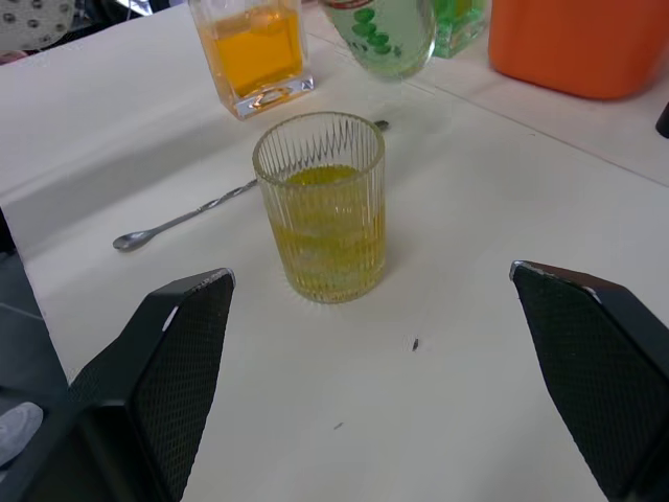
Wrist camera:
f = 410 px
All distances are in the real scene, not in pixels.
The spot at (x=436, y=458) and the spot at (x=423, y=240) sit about 14.1 cm from each other.
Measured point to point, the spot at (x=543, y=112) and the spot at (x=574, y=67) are 4.6 cm apart.
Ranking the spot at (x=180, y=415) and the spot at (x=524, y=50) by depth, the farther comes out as the spot at (x=524, y=50).
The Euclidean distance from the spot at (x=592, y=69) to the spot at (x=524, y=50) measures 6.2 cm.
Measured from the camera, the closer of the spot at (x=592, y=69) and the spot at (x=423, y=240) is the spot at (x=423, y=240).
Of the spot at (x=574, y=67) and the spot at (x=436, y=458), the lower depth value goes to the spot at (x=436, y=458).
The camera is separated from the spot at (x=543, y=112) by 37.5 cm.
